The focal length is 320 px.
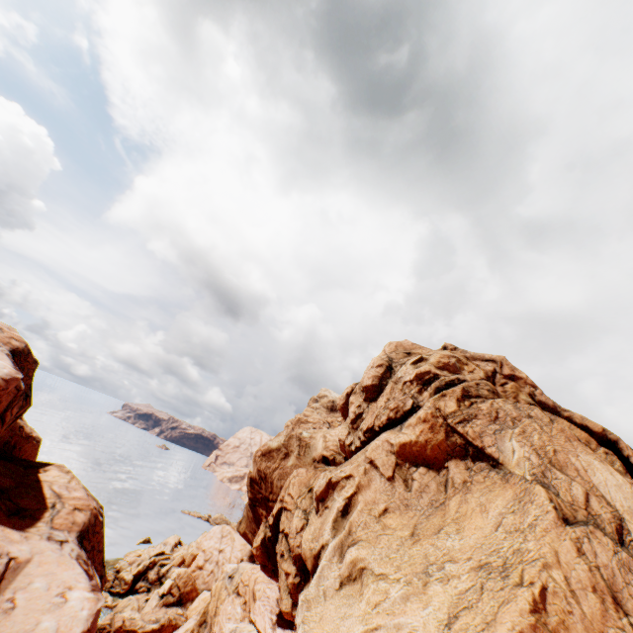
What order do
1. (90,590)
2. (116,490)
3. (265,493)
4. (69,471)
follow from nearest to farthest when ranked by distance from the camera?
1. (90,590)
2. (69,471)
3. (265,493)
4. (116,490)

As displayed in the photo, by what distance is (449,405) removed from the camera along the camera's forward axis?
22.4 metres

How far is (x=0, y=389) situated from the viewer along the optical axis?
20.5m

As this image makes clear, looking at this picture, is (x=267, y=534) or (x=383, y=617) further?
(x=267, y=534)

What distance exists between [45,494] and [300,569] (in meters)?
18.0

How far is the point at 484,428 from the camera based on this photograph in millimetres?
21359

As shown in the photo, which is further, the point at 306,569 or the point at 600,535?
the point at 306,569

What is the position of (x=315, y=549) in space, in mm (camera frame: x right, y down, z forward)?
(-85, 13270, 18031)

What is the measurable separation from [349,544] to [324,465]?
448 inches

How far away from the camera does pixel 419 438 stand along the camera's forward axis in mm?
21078

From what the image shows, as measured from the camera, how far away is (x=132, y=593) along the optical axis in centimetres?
4034

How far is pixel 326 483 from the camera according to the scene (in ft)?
66.1

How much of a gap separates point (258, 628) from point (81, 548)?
1367cm

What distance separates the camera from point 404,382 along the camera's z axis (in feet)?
81.3

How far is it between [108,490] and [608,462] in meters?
96.1

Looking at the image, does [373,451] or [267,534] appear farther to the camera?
[267,534]

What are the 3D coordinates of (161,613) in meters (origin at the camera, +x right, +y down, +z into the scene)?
(-17.36, 33.34, 35.50)

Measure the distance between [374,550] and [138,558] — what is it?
1866 inches

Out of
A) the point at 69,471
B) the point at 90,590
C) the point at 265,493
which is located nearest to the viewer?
the point at 90,590

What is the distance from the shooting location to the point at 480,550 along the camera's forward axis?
50.3ft

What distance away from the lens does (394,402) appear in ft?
77.9

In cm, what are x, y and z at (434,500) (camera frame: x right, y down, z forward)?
(707, 1104, 1894)

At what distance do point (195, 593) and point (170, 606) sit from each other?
115 inches
